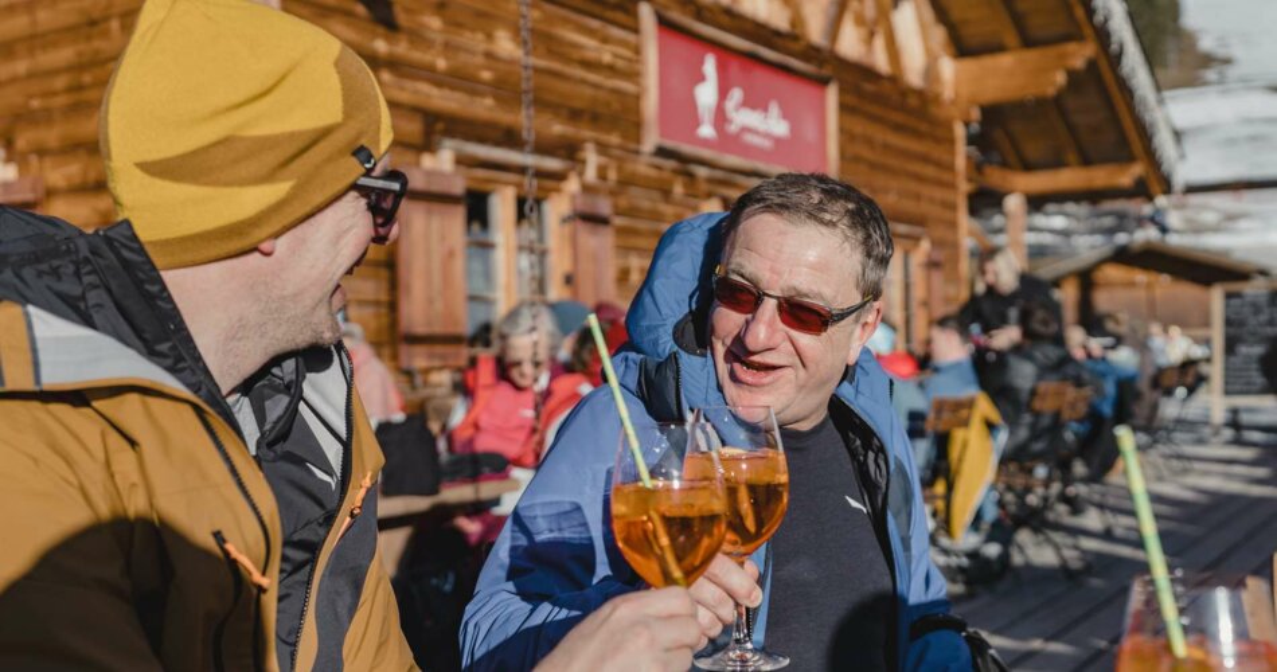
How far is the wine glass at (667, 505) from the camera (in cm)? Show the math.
Edges: (665, 424), (665, 588)
Actual size ≈ 21.1 cm
Apparent size = 588 - 424 = 164 px
Focal length ≈ 1160 px
Distance = focal length × actual size / apparent size = 1160 × 21.1 / 164 = 149.2 cm
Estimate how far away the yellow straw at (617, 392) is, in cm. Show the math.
Edges: (590, 313), (648, 486)
Actual size ≈ 23.8 cm
Apparent size = √((648 - 590)² + (486 - 313)²) = 182 px
Distance = focal length × actual size / apparent size = 1160 × 23.8 / 182 = 151.7 cm
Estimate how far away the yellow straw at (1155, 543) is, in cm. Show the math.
Edges: (1122, 424), (1182, 659)
Actual size ≈ 23.7 cm
Apparent size = √((1182 - 1122)² + (659 - 424)²) = 243 px
Distance = focal length × actual size / apparent size = 1160 × 23.7 / 243 = 113.1 cm
